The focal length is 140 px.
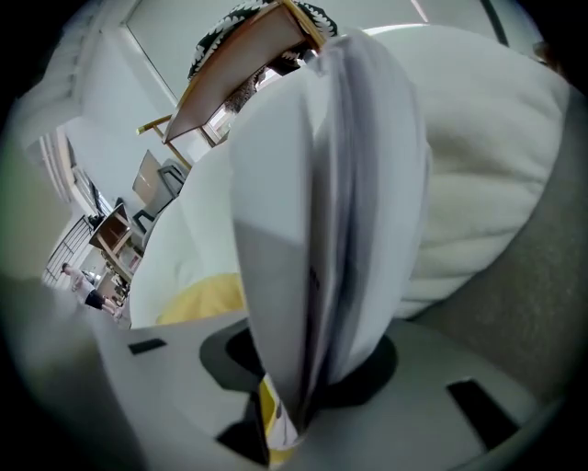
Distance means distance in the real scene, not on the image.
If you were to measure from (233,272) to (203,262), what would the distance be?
113mm

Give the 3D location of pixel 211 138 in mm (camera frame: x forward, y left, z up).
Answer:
(882, 701, 793)

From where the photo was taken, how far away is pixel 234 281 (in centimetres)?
27.4

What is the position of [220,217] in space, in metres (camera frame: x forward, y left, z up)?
(0.287, 0.176, 0.042)

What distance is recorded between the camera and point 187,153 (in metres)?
0.724

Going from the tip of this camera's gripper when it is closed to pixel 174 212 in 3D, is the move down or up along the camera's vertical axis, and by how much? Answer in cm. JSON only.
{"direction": "up", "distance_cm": 12.4}

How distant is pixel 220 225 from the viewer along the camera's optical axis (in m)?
0.289

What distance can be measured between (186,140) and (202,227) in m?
0.943

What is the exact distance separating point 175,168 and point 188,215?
601mm

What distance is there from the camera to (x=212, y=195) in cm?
28.9

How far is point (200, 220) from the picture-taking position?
312 mm

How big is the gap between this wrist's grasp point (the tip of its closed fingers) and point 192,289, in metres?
0.330

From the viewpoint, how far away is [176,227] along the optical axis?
1.072ft

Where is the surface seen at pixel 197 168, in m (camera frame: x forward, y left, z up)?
(0.316, 0.280, 0.188)

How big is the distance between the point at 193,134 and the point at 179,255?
3.363ft

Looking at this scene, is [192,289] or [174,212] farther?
[174,212]

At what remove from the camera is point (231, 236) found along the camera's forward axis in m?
0.283

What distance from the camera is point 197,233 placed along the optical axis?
1.051 feet

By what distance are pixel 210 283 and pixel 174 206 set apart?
0.280 meters

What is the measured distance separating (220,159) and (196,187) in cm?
10.9

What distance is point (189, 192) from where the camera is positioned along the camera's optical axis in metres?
0.324

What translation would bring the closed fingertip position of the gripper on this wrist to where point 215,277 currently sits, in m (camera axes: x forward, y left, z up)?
(0.195, 0.194, -0.046)
